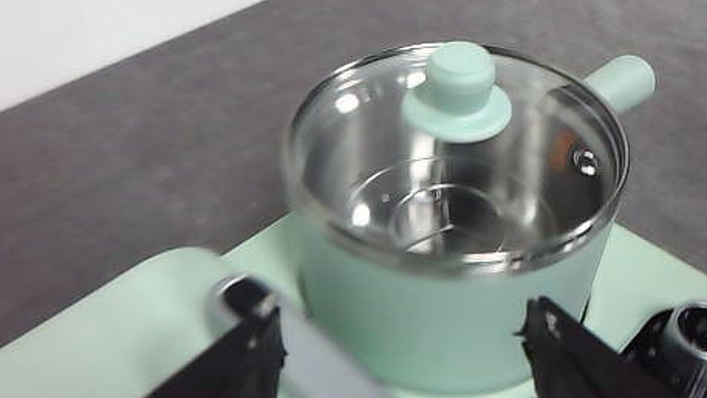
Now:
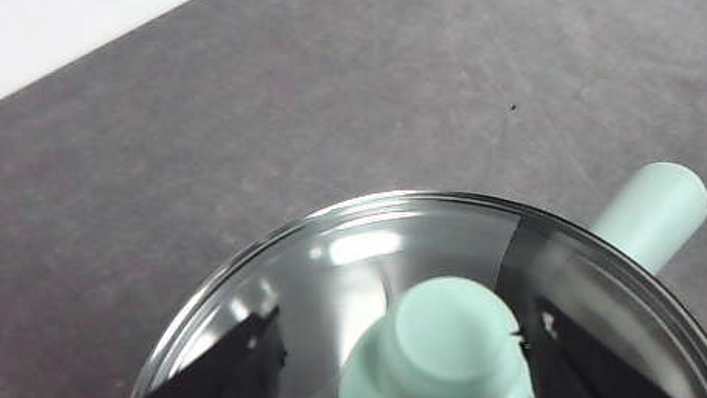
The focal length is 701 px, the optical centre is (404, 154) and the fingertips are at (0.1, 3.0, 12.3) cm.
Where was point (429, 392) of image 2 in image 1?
[448, 83]
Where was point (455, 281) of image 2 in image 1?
[468, 43]
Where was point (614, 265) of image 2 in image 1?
[576, 87]
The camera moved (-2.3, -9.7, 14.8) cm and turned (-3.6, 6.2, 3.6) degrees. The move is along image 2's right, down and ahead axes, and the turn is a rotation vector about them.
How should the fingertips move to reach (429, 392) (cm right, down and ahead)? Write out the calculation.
In image 1: (448, 83)
Lens distortion: small
With the camera's turn undone = (448, 83) rotated by (3.6, -6.2, -3.6) degrees = (366, 38)
Parallax in y = 38 − 392 = -354 px
Pixels from centre = 38 − 154 = -116 px
Depth = (focal length × move down − pixels from centre × move ahead) / parallax = (701 × (-9.7) − (-116) × 14.8) / (-354) = (-6799.7 − (-1716.8)) / (-354) = -5082.9 / (-354) = 14.4 cm
Right of the camera = (x − centre x) × depth / focal length = (429 − 404) × 14.4 / 701 = 0.5 cm
Down from the camera = (y − centre y) × depth / focal length = (392 − 154) × 14.4 / 701 = 4.9 cm
From the fingertips = (right, down, depth) − fingertips = (0.5, 4.9, 14.4) − (0.1, 3.0, 12.3) = (0.4, 1.9, 2.1) cm
Between the fingers? no
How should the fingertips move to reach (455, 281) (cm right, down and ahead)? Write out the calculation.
In image 1: (468, 43)
Lens distortion: small
With the camera's turn undone = (468, 43) rotated by (3.6, -6.2, -3.6) degrees = (384, -4)
Parallax in y = -4 − 281 = -285 px
Pixels from centre = -4 − 154 = -158 px
Depth = (focal length × move down − pixels from centre × move ahead) / parallax = (701 × (-9.7) − (-158) × 14.8) / (-285) = (-6799.7 − (-2338.4)) / (-285) = -4461.3 / (-285) = 15.7 cm
Right of the camera = (x − centre x) × depth / focal length = (455 − 404) × 15.7 / 701 = 1.1 cm
Down from the camera = (y − centre y) × depth / focal length = (281 − 154) × 15.7 / 701 = 2.8 cm
From the fingertips = (right, down, depth) − fingertips = (1.1, 2.8, 15.7) − (0.1, 3.0, 12.3) = (1.0, -0.2, 3.4) cm
Between the fingers? no
